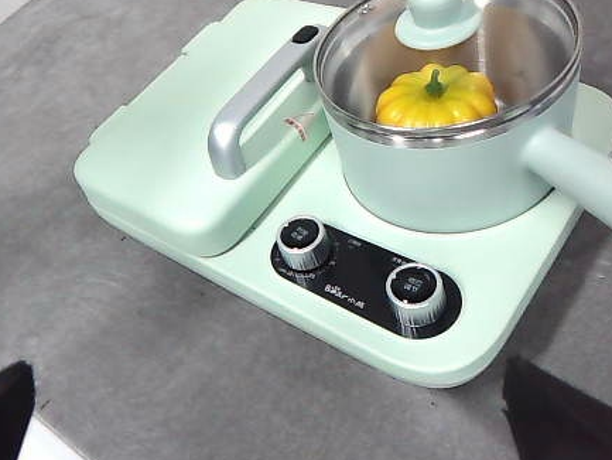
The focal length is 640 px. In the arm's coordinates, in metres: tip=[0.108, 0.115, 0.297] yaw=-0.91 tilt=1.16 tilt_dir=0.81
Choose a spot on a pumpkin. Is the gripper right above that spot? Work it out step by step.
Pumpkin: pixel (434, 96)
Spot straight below the gripper: below the image
Gap right in the image ≈ 0.059 m
Gap up in the image ≈ 0.290 m
Image right, in the arm's axes = (cos(yaw), sin(yaw)) = (cos(-0.91), sin(-0.91)) = (0.614, -0.790)
Image up, in the arm's axes = (-sin(yaw), cos(yaw)) = (0.790, 0.614)
Move = gap right × image right + gap up × image up = 0.059 × (0.614, -0.790) + 0.290 × (0.790, 0.614) = (0.265, 0.131) m
New position = tip + move = (0.108, 0.115) + (0.265, 0.131) = (0.373, 0.246) m
Distance to move = √(0.265² + 0.131²) = 0.296 m
Lined up (within 0.02 m)? 0.296 ≥ 0.02, so no
